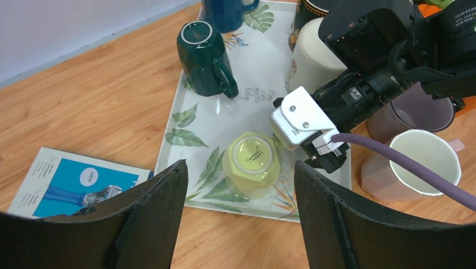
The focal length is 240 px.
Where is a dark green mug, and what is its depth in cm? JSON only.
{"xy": [200, 45], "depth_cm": 35.1}
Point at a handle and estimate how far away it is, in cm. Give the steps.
Location: (228, 87)
Edges: (213, 60), (234, 96)
Span in the image = sqrt((234 - 213)^2 + (96 - 60)^2) = 42 px
Actual span ≈ 6.8 cm
Distance from the camera = focal length * actual span / span in the image = 240 * 6.8 / 42 = 38.9 cm
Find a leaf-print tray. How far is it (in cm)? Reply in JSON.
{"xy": [209, 120], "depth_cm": 43.0}
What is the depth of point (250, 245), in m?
0.36
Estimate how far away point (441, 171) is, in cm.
29.6
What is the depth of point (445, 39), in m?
0.21
